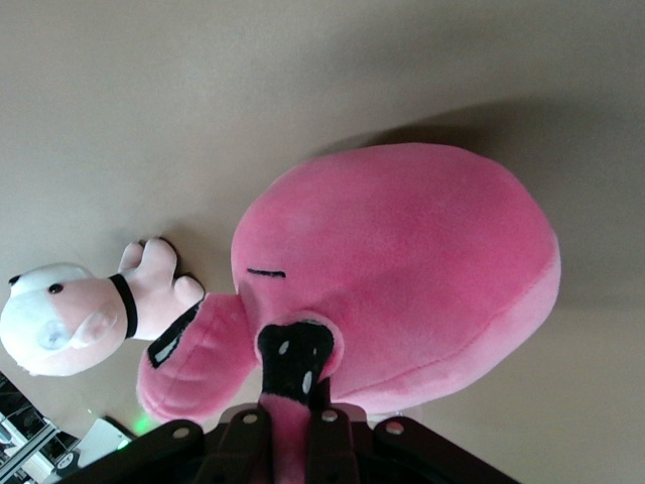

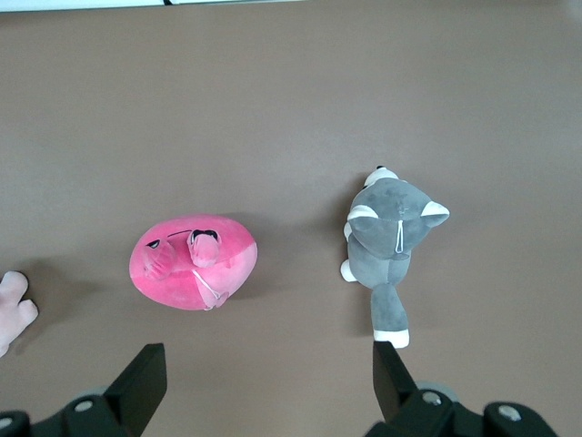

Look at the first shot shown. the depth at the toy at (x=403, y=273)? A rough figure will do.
about 0.16 m

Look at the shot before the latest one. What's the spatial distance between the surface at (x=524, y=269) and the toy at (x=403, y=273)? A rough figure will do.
about 0.05 m

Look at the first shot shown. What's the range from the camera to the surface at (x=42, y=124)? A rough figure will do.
about 0.45 m

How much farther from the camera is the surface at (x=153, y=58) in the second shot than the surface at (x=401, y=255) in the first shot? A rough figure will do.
0.43 m

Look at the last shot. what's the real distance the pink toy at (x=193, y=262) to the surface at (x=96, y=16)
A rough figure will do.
about 0.46 m

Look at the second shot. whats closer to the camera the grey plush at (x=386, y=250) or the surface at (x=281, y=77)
the grey plush at (x=386, y=250)

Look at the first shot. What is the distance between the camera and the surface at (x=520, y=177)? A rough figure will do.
about 0.24 m

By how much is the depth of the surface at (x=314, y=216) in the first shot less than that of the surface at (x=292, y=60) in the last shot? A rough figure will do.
0.42 m

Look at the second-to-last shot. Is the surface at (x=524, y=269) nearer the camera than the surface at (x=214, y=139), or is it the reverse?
the surface at (x=524, y=269)

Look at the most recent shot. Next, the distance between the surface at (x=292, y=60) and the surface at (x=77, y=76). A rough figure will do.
about 0.36 m

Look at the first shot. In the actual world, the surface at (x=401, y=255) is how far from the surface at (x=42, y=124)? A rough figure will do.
about 0.48 m

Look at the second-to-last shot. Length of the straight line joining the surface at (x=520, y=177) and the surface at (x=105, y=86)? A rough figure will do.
about 0.37 m

